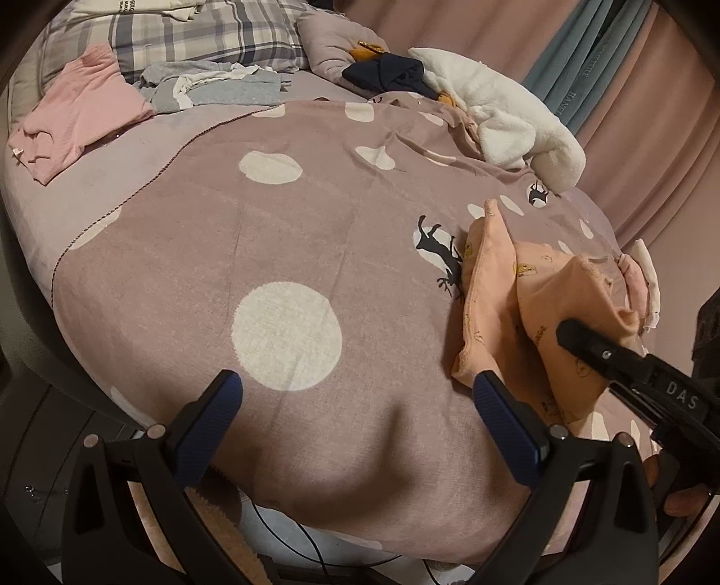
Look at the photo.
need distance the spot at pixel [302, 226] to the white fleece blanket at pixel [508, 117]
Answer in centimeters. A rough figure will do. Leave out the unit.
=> 64
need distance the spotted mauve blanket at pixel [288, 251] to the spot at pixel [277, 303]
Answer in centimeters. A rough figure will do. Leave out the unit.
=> 5
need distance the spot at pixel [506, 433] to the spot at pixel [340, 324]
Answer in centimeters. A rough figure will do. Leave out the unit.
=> 12
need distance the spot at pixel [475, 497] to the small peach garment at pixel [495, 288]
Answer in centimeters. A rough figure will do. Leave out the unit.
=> 17
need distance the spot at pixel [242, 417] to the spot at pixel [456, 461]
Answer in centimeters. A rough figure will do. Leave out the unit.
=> 13
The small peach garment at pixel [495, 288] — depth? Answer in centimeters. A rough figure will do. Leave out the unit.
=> 22
